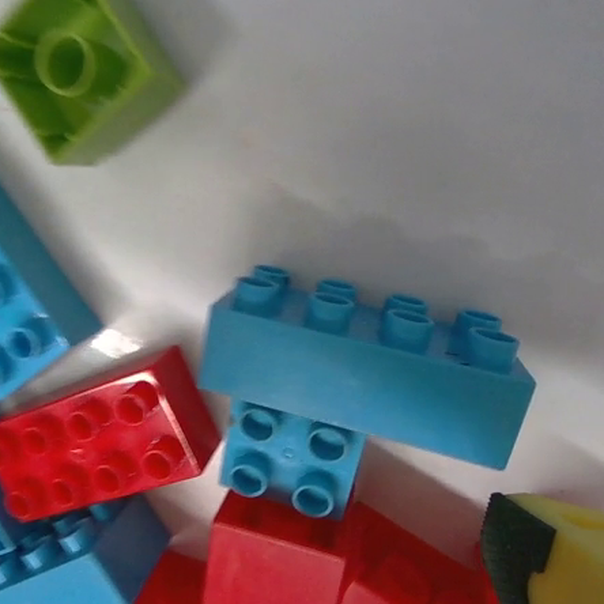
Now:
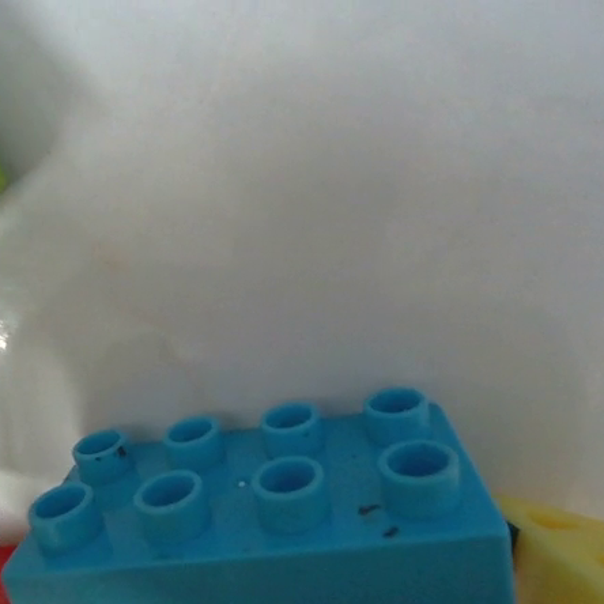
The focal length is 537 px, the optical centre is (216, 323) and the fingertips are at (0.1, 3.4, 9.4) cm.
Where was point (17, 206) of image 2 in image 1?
[186, 108]
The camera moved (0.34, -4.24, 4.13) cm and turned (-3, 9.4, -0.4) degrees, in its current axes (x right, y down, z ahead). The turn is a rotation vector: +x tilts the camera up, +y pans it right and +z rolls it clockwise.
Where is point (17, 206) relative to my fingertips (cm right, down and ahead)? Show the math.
Same point in image 1: (186, 108)
Lens distortion: small
Without the rotation = (186, 108) rotated by (3, -9.4, 0.4) degrees = (96, 69)
Shift in y = 69 − 206 = -137 px
Pixels from centre = 69 − 323 = -254 px
Depth = (focal length × move down − pixels from centre × move ahead) ÷ shift = (537 × (-4.24) − (-254) × 4.13) ÷ (-137) = (-2276.88 − (-1049.02)) ÷ (-137) = -1227.86 ÷ (-137) = 9.0 cm
Right of the camera = (x − centre x) × depth ÷ focal length = (17 − 216) × 9.0 ÷ 537 = -3.3 cm
Down from the camera = (y − centre y) × depth ÷ focal length = (206 − 323) × 9.0 ÷ 537 = -2.0 cm
From the fingertips = (right, down, depth) − fingertips = (-3.3, -2.0, 9.0) − (0.1, 3.4, 9.4) = (-3.4, -5.4, -0.4) cm
Between the fingers? no
